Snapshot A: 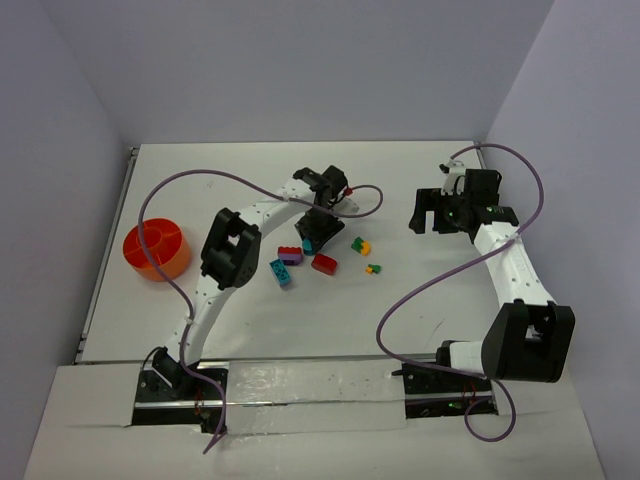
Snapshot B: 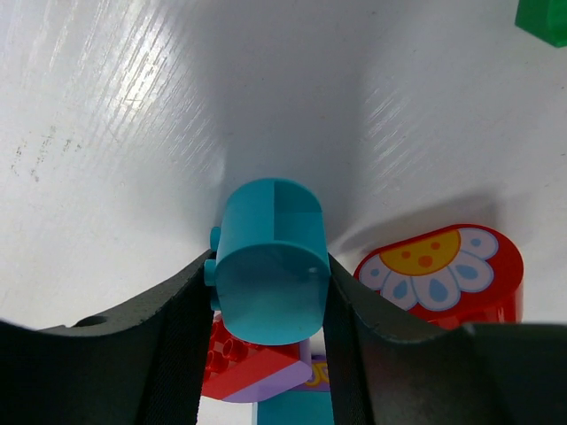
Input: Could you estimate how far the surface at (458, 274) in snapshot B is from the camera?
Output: 5.0 inches.
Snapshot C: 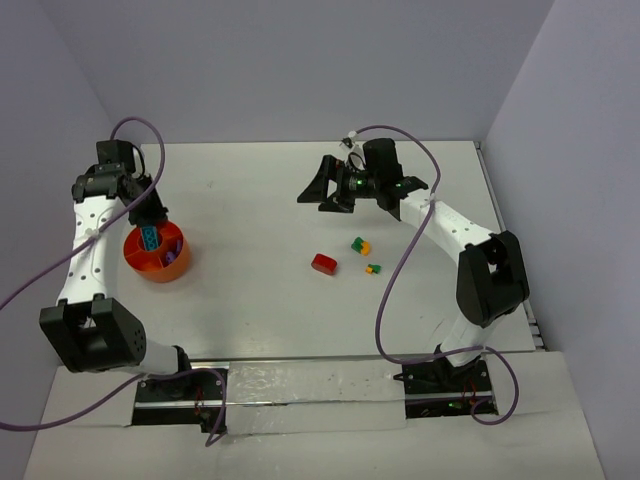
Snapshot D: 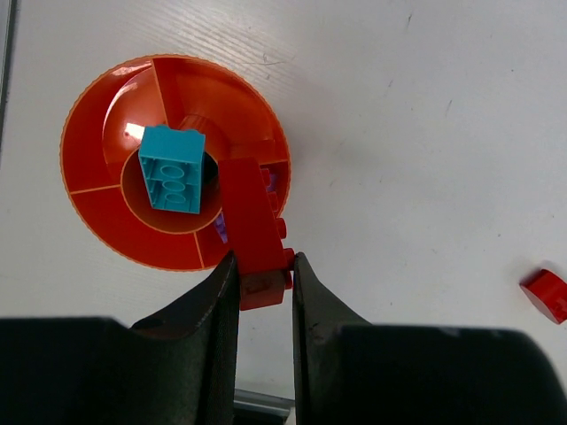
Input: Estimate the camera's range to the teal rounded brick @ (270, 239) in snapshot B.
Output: 4.1 inches.
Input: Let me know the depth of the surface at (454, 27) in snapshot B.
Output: 3.5 inches.
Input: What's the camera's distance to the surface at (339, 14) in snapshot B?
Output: 3.4 inches.
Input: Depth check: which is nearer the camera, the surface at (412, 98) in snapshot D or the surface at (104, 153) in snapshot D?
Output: The surface at (104, 153) in snapshot D.
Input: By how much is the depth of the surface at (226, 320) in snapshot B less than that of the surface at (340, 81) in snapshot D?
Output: 7.3 inches.
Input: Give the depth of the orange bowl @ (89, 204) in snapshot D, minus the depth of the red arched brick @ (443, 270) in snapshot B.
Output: 4.3 inches.
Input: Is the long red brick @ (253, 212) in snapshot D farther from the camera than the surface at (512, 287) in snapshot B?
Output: Yep.
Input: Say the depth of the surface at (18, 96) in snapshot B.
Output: 4.0 inches.
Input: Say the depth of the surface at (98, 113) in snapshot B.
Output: 4.1 inches.
